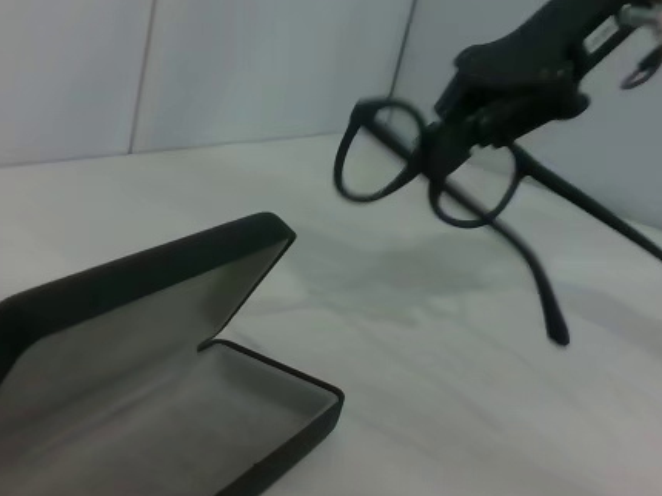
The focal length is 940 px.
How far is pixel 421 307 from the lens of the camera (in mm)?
554

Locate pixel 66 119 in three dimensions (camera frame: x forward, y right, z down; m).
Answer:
(0.624, -0.177, -0.086)

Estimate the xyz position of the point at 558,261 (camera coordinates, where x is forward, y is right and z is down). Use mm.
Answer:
(713, 170, 10)

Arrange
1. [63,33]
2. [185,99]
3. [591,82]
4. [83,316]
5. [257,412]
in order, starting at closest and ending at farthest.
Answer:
1. [83,316]
2. [257,412]
3. [63,33]
4. [185,99]
5. [591,82]

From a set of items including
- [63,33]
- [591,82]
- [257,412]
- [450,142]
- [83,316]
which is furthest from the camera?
[591,82]

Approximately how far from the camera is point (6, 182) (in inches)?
22.62

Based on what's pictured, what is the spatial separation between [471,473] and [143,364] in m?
0.143

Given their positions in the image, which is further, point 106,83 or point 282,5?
point 282,5

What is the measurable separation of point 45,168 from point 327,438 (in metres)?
0.322

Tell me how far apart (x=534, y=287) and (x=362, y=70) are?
1.233ft

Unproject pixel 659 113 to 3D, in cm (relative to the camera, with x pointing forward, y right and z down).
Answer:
(87.8, 30.1, -12.4)

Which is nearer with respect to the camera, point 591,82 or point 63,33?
point 63,33

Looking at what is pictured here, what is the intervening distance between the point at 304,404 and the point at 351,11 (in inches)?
22.42

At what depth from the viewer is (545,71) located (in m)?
0.474

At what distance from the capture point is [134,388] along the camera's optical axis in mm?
364

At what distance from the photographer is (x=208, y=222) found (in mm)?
602

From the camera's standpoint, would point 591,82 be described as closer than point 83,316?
No

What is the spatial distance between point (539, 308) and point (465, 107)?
0.173 metres

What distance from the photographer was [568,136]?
0.922 metres

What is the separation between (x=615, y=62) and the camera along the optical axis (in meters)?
0.889

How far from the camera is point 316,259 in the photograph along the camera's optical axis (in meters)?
0.587

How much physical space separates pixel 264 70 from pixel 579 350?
37.9 centimetres

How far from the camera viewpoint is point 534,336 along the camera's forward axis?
0.555 meters
